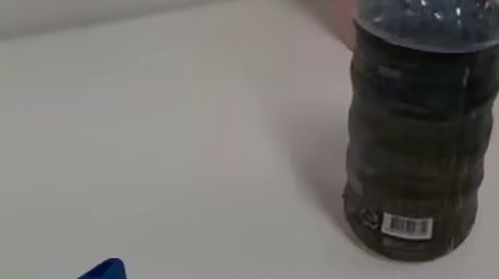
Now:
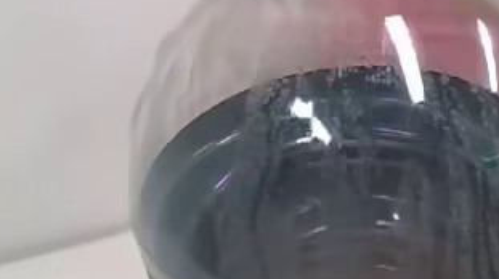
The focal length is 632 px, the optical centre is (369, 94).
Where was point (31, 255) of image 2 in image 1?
[91, 20]
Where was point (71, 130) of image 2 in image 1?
out of view
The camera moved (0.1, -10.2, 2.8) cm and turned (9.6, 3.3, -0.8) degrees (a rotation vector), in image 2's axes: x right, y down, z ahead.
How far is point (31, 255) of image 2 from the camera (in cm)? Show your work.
In image 1: (91, 20)
Lens distortion: small
Corrected for the turn = (91, 20) rotated by (-9.6, -3.3, 0.8) degrees = (49, 121)
Parallax in y = 121 − 255 = -134 px
Pixels from centre = 121 − 94 = 27 px
Depth = (focal length × move down − pixels from centre × move ahead) ÷ parallax = (632 × (-10.2) − 27 × 2.8) ÷ (-134) = (-6446.4 − 75.6) ÷ (-134) = -6522 ÷ (-134) = 48.7 cm
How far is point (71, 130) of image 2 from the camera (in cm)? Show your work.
In image 1: out of view, so can't triangulate
Estimated depth ≈ 46.2 cm
